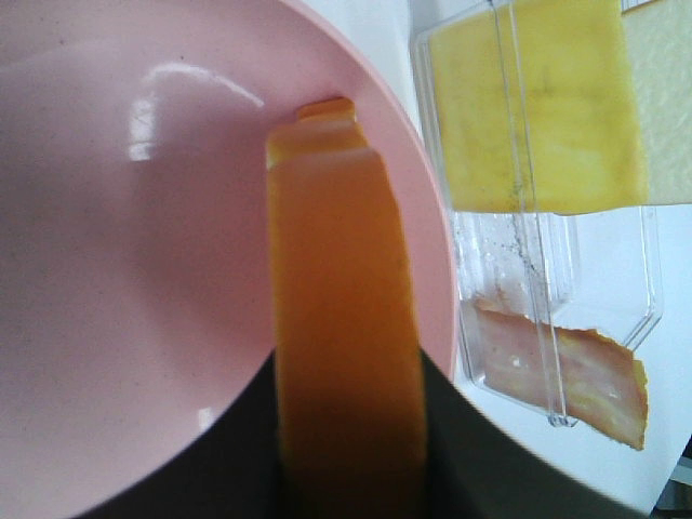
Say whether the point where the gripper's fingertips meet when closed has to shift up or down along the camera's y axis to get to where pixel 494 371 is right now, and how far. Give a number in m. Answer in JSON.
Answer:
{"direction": "down", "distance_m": 0.034}

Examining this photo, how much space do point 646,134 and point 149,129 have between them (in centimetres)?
24.2

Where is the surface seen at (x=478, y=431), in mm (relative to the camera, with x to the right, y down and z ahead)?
(20, 29, 80)

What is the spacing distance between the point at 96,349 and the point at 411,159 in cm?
11.9

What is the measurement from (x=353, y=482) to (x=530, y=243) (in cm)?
16.9

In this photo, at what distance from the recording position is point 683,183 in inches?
10.61

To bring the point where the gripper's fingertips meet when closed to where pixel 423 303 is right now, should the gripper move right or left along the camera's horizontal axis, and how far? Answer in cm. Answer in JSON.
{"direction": "right", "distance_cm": 3.2}

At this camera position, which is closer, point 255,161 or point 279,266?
point 279,266

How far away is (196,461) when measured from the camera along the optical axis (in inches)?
2.85

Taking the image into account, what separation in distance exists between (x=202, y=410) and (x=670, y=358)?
18.91 inches

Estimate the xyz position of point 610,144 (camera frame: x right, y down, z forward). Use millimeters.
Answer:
(94, -32, 190)

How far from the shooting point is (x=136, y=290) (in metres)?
0.153

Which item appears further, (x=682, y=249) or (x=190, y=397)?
(x=682, y=249)

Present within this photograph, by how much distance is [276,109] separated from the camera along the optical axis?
17.6cm

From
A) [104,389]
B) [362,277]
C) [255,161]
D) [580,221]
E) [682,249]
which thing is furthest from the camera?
[682,249]

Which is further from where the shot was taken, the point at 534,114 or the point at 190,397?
the point at 534,114

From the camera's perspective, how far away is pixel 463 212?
0.794ft

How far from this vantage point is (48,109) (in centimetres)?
13.3

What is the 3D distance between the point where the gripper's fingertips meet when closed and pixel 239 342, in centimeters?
6.5

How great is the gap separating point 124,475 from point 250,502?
4.32 inches

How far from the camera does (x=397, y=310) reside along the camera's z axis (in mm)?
71

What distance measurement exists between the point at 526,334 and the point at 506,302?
0.016m

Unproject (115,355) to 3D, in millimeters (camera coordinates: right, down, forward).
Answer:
(-63, 33, 149)

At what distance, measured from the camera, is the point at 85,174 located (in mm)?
142

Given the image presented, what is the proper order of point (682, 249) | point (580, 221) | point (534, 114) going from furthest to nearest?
point (682, 249)
point (580, 221)
point (534, 114)

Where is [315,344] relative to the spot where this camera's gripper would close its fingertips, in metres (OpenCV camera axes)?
(-0.004, -0.018, -0.052)

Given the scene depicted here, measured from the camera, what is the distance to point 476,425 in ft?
0.268
